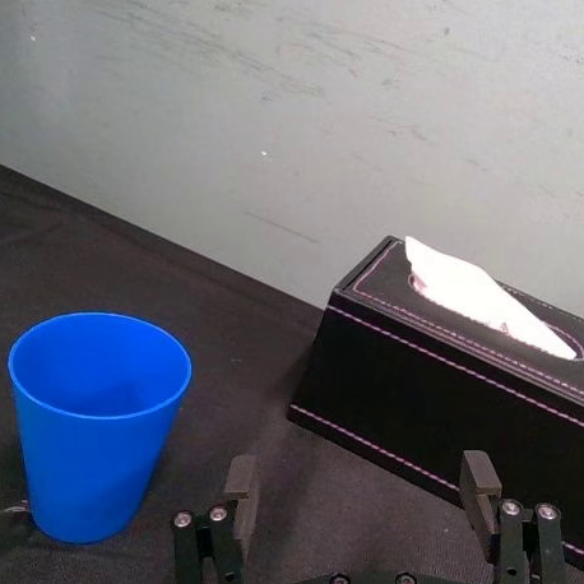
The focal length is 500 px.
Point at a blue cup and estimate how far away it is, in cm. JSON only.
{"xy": [98, 422], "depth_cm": 16.6}
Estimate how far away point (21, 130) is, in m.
0.810
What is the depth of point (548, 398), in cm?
25.2
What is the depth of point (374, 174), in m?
0.648
